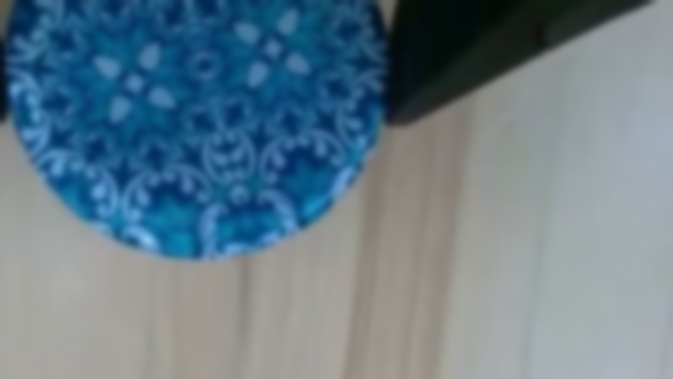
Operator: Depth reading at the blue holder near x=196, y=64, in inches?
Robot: roughly 3.5 inches
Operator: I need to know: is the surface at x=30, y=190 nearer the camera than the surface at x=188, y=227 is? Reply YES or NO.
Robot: NO
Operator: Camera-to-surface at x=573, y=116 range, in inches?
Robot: roughly 5.7 inches
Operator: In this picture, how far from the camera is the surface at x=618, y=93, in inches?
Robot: roughly 5.8 inches
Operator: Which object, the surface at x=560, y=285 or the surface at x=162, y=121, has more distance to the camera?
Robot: the surface at x=560, y=285
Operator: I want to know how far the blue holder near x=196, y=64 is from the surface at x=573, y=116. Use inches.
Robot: roughly 3.6 inches
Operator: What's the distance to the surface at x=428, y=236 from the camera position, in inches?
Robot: roughly 5.5 inches
